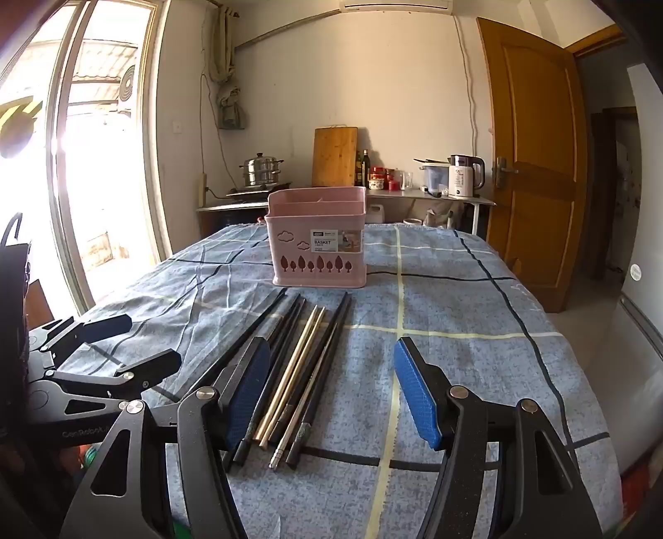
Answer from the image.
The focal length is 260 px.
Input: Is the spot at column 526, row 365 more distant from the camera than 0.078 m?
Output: Yes.
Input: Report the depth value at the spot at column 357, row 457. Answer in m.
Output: I'd say 0.14 m.
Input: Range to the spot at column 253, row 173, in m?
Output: It's 1.51 m away.
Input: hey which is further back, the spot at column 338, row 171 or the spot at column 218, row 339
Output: That would be the spot at column 338, row 171.
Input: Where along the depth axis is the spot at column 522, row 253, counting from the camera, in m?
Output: Somewhere near 1.27 m.
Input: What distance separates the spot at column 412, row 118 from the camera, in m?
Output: 1.42 m.
